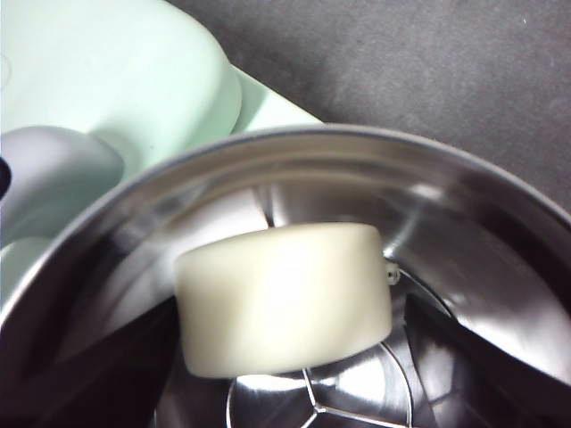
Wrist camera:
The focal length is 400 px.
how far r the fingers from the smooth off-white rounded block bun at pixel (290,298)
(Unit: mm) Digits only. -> 28
